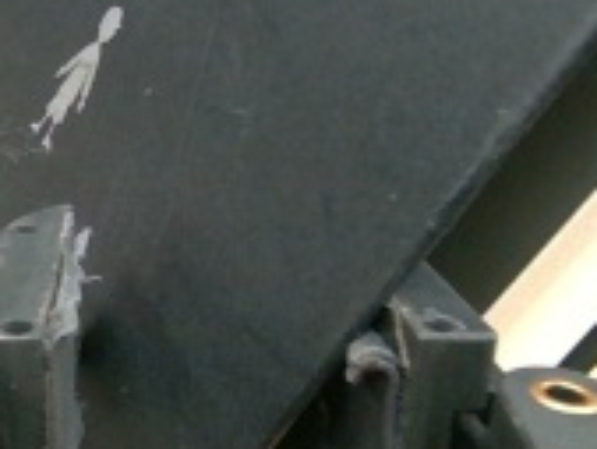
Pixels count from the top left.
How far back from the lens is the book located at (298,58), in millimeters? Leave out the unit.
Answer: 94
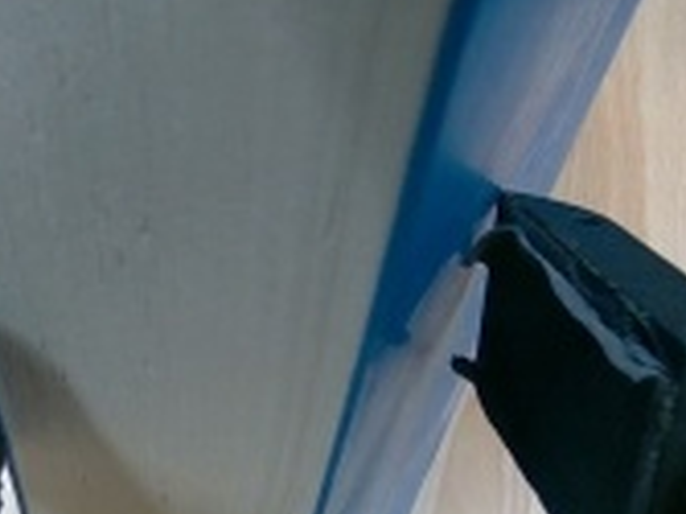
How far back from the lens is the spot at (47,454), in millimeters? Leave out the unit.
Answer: 99
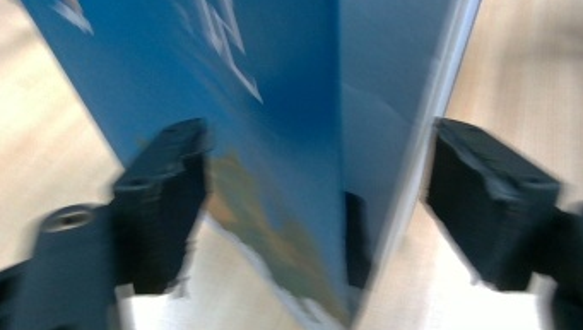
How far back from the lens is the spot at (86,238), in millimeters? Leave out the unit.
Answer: 66
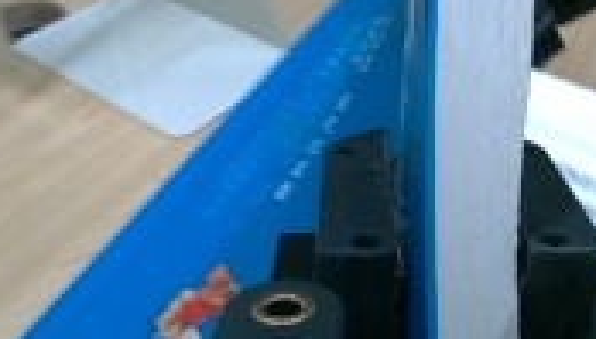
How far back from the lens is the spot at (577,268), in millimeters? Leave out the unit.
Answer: 79
